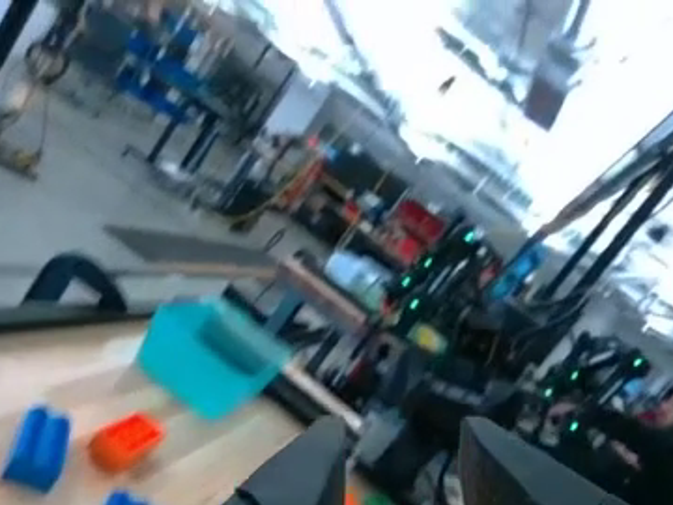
The vertical direction in the image that takes the gripper away from the blue brick @ (36, 464) is up.
With respect to the blue brick @ (36, 464), the fingertips show up on the right side of the frame.
The sideways direction that takes the gripper away from the red-orange block @ (126, 438) is right.
